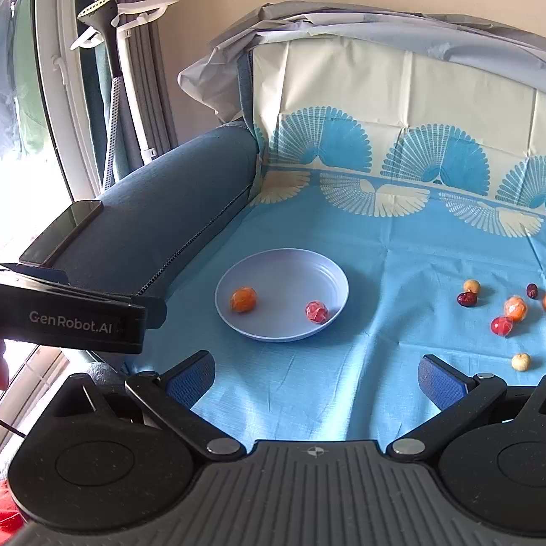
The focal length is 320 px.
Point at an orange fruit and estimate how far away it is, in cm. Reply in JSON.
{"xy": [243, 299], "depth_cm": 43.9}
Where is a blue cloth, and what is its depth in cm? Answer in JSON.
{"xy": [383, 378], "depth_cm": 36.2}
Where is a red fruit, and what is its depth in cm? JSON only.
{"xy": [316, 312], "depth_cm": 41.6}
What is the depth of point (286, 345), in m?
0.408
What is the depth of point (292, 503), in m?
0.042
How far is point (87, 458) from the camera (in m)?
0.043
